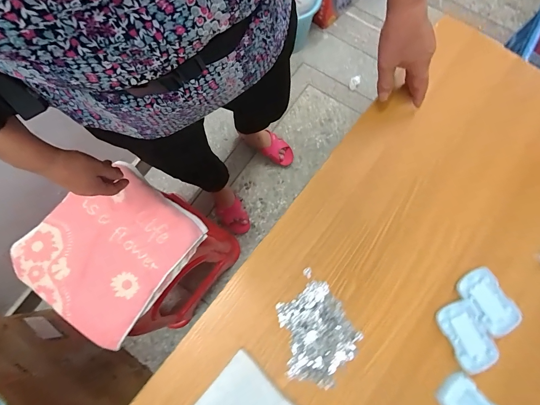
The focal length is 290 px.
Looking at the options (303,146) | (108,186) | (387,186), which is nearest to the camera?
(387,186)

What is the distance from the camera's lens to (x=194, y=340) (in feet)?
1.332

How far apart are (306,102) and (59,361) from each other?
4.317ft

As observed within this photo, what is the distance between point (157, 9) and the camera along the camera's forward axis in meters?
0.227

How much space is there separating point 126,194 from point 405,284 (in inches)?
25.52

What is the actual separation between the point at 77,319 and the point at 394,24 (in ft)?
2.711

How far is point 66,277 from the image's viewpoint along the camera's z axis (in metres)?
0.678

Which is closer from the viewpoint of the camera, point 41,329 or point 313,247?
point 313,247

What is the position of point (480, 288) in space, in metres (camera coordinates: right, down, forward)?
(0.309, 0.126, 0.425)

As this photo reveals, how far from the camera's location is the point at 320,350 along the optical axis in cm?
40.6

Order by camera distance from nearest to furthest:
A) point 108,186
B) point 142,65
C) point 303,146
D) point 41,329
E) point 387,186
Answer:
point 142,65 → point 387,186 → point 108,186 → point 41,329 → point 303,146

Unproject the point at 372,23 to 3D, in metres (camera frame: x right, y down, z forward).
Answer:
(0.535, -0.931, 1.513)

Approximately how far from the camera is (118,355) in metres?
1.032

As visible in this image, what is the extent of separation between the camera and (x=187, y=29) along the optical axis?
9.63 inches

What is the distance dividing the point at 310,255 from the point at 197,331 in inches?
7.69

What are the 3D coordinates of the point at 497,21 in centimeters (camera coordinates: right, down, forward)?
(126.2, -100.2, 160.9)

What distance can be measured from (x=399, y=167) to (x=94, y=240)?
687 millimetres

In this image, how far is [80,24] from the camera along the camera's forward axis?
0.670 ft

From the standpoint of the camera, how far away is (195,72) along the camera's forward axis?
0.319 m

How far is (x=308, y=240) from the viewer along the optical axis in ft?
1.474

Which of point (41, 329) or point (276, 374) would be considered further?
point (41, 329)

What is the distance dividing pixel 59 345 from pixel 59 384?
17.1 cm

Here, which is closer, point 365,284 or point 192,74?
point 192,74
